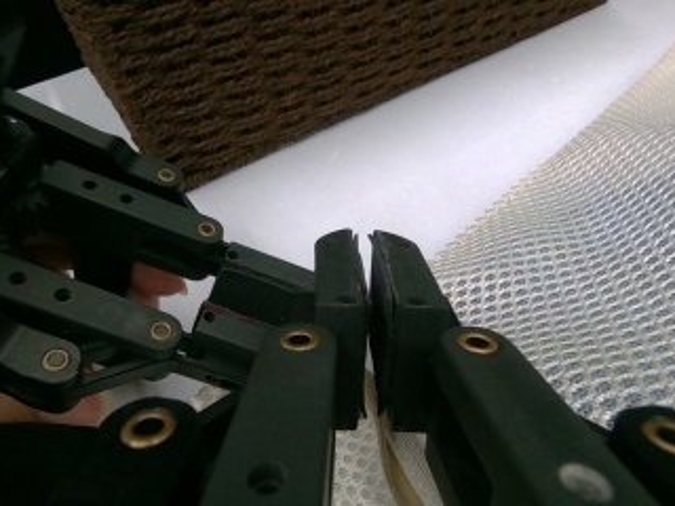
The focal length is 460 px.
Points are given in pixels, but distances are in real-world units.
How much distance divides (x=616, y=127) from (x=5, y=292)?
280 mm

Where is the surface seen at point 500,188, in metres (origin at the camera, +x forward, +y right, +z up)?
(0.234, 0.082, 0.033)

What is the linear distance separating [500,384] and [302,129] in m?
0.237

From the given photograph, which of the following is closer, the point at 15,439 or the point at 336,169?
the point at 15,439

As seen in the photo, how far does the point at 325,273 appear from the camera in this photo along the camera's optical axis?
0.292ft

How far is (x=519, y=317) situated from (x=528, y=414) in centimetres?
12.8

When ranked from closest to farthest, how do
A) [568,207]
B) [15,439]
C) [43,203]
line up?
[43,203] → [15,439] → [568,207]

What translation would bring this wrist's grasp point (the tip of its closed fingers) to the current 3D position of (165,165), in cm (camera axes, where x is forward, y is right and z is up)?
(2.6, -5.8, 3.3)

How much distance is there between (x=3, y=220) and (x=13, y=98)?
35mm

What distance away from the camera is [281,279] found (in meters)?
0.136

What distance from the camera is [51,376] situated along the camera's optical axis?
0.094m

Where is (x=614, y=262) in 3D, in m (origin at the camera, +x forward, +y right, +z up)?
(0.186, 0.111, -0.004)

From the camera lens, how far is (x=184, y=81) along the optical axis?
0.737 feet

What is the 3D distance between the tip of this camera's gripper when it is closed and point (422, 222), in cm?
12.0

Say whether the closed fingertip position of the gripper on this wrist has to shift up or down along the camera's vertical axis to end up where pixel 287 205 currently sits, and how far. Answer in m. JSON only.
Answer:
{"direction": "up", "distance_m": 0.032}

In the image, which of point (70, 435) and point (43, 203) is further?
point (70, 435)

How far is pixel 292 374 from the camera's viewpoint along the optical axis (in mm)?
64

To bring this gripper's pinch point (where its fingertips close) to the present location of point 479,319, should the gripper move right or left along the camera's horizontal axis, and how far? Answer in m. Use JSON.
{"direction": "right", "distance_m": 0.050}

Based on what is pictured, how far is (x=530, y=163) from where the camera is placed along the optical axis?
245mm

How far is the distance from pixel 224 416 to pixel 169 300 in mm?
159

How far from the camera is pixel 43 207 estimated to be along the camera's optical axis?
11.7 centimetres

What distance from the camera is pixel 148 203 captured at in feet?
0.408

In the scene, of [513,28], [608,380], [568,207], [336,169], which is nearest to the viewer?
[608,380]

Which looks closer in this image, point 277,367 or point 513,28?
point 277,367

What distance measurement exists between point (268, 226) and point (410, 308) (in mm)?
168

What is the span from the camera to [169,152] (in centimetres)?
24.2

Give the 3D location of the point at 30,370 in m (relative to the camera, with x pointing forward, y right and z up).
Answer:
(0.093, -0.064, -0.025)
